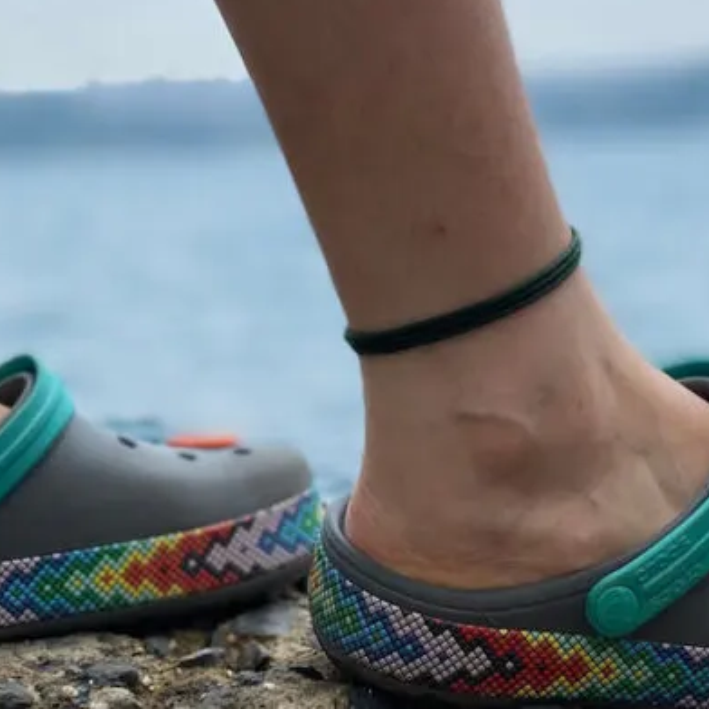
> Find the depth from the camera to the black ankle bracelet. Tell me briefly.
Somewhere near 87.4cm.
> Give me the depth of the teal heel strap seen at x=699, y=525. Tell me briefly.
It's about 89.5cm away.
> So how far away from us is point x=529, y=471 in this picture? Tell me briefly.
It's about 89.1cm away.
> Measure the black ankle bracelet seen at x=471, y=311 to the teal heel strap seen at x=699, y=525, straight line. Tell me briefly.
approx 11.6cm
